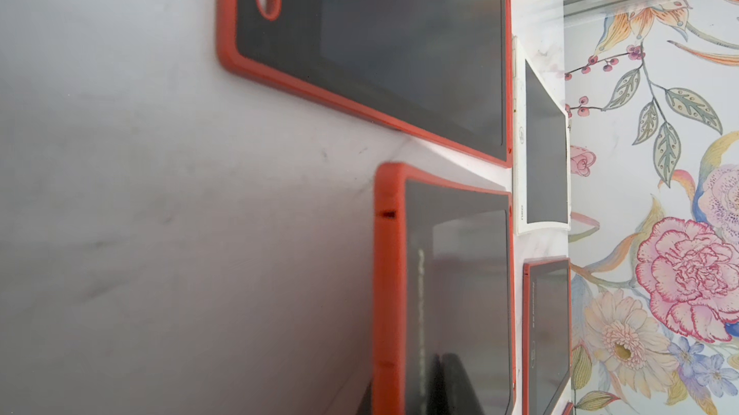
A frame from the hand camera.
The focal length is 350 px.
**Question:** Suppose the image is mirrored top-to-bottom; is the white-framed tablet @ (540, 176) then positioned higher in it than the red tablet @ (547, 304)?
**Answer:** no

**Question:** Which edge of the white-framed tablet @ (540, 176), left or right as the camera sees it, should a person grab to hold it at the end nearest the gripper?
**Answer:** left

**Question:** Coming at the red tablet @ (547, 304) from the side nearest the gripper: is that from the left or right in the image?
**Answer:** left

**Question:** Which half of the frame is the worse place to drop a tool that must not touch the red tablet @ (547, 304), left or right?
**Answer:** right

